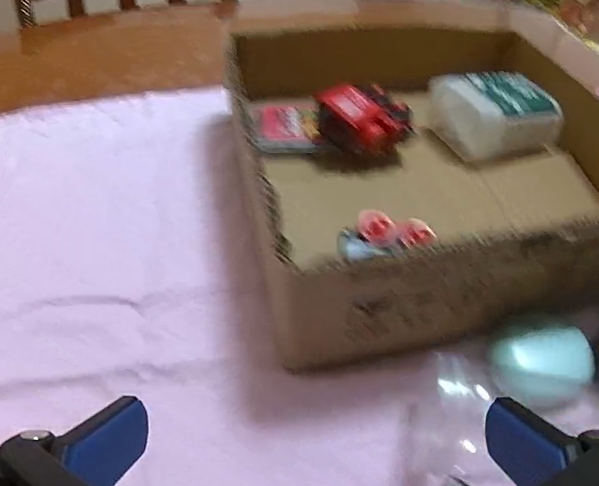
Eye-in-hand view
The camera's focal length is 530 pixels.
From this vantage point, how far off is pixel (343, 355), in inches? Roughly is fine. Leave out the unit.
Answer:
10
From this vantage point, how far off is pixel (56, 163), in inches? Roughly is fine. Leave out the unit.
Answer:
14
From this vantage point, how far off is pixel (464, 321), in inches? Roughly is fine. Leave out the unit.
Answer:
10
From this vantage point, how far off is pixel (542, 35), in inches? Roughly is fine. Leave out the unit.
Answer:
24
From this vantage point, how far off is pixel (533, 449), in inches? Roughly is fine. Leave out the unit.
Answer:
4
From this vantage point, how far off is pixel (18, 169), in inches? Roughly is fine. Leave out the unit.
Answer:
14
